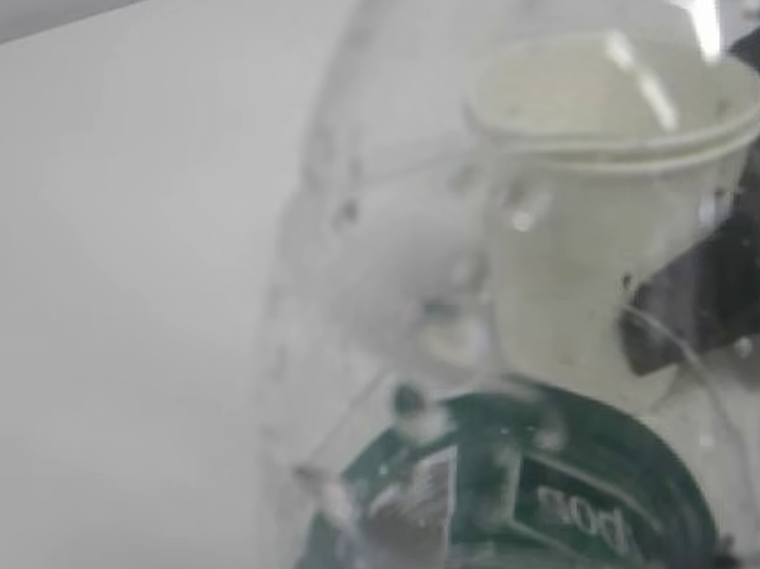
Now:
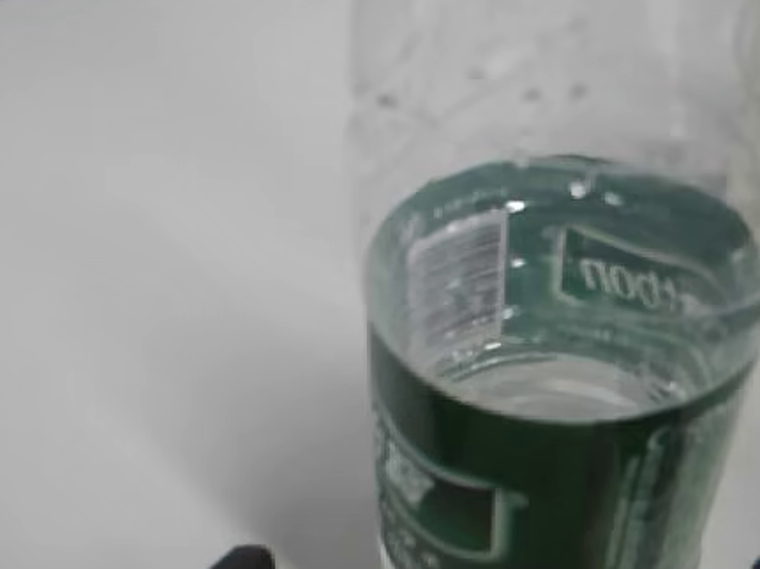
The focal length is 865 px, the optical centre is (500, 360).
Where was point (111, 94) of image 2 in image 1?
out of view
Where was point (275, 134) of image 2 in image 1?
[25, 270]
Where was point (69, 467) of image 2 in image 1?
out of view
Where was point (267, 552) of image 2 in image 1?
on the gripper
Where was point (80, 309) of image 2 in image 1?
out of view
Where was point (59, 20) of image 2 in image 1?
out of view
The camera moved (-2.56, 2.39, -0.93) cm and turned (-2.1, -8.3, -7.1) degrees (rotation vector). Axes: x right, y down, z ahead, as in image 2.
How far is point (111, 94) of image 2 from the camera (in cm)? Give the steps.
Same point in image 1: out of view, so can't triangulate
Depth ≈ 31.8 cm
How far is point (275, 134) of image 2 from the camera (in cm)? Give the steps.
Same point in image 1: (25, 270)
Lens distortion: small
Without the rotation = (25, 270) rotated by (2.1, 8.3, 7.1) degrees = (190, 197)
Parallax in x = 190 − 275 = -85 px
Pixels from centre = 190 − 500 = -310 px
Depth = (focal length × move right − pixels from centre × move ahead) ÷ parallax = (865 × (-2.56) − (-310) × (-0.93)) ÷ (-85) = (-2214.4 − 288.3) ÷ (-85) = -2502.7 ÷ (-85) = 29.4 cm
